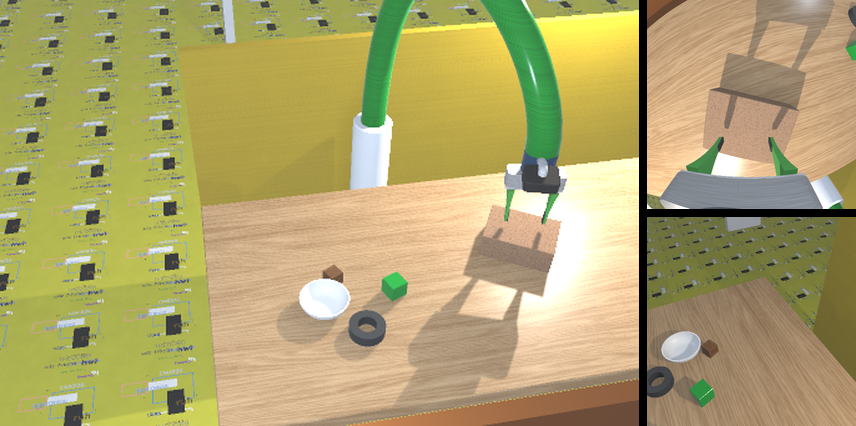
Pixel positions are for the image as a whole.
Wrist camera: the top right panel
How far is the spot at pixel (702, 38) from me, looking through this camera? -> About 18.9 centimeters.
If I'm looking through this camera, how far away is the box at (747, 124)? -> About 16.8 centimeters.
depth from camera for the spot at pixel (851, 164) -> About 43.5 centimeters.
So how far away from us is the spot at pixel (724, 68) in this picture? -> About 19.9 centimeters.
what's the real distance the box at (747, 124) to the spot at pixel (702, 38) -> About 17.3 centimeters.
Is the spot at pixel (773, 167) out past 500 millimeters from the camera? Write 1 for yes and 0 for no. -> 0
